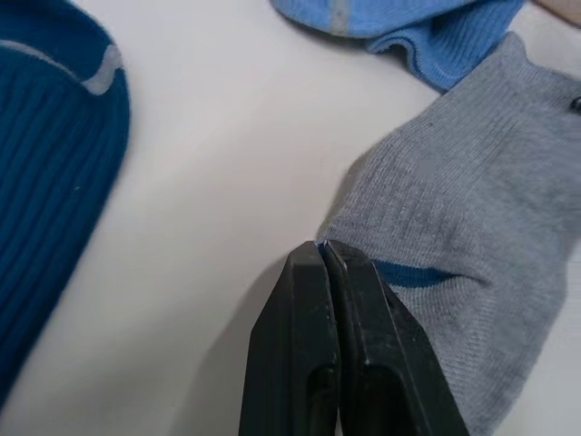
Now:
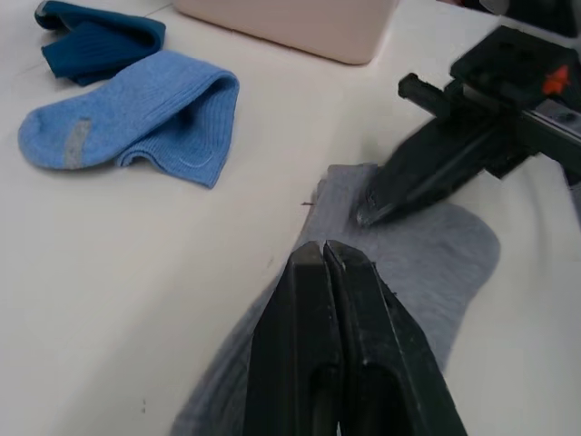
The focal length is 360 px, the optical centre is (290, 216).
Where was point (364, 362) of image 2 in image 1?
on the gripper
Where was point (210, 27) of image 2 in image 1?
out of view
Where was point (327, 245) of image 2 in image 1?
on the gripper
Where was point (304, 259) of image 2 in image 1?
on the gripper
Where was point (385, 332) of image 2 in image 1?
on the gripper
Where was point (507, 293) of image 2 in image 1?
out of view
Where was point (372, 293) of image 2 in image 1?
on the gripper
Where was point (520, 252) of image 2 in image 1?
out of view
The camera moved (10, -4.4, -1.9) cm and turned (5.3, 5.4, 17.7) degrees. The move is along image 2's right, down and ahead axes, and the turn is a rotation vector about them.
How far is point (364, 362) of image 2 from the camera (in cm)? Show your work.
Match in image 1: it moves with the camera, so can't triangulate
Depth by eye ~ 5.6 cm
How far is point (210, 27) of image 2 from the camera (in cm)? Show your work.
Match in image 1: out of view, so can't triangulate
Depth by eye ~ 37.0 cm
